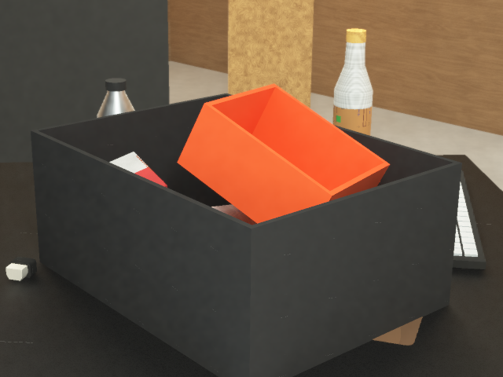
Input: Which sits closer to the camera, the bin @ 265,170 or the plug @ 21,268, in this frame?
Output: the bin
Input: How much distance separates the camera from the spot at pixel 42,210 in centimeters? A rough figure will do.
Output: about 113 cm
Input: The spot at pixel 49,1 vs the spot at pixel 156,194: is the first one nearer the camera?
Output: nope
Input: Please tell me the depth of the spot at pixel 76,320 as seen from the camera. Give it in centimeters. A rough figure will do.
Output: about 102 cm
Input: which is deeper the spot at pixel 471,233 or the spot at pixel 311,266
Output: the spot at pixel 471,233
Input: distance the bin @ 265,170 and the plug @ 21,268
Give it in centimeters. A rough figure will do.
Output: about 35 cm
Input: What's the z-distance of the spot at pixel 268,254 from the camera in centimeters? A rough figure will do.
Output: about 84 cm
